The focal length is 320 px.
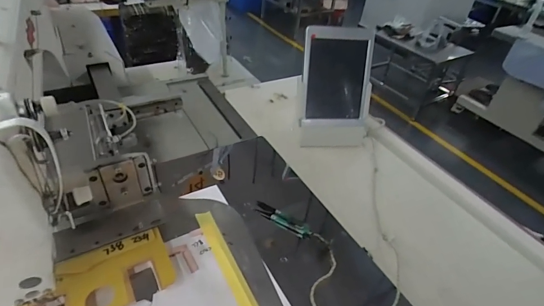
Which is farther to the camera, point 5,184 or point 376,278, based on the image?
point 376,278

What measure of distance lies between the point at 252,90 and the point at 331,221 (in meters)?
0.47

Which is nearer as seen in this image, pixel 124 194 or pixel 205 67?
pixel 124 194

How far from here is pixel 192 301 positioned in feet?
1.42

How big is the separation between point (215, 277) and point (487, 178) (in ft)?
7.21

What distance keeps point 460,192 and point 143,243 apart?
0.59m

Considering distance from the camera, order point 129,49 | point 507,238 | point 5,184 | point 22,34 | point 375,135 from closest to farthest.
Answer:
point 5,184 < point 22,34 < point 507,238 < point 375,135 < point 129,49

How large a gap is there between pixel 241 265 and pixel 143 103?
398mm

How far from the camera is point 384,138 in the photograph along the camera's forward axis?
77.3 cm

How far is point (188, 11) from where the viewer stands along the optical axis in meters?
0.96

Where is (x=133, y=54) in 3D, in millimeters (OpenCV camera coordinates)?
(-668, -475, 1551)

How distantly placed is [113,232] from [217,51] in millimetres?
766

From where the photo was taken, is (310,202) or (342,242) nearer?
(342,242)

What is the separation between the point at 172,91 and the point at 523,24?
2.33m

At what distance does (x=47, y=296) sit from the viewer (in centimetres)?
38.5

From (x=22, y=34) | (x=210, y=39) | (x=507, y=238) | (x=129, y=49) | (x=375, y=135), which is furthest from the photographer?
(x=129, y=49)

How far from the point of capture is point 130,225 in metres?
0.47

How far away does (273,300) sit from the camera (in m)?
0.44

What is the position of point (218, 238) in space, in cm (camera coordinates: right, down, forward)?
(-8.4, 13.3, 50.0)

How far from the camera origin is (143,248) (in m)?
0.45

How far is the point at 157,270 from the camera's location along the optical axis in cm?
44.0

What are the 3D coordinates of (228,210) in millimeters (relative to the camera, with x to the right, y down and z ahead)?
(-73, 97, 546)

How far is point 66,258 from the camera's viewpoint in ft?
1.38
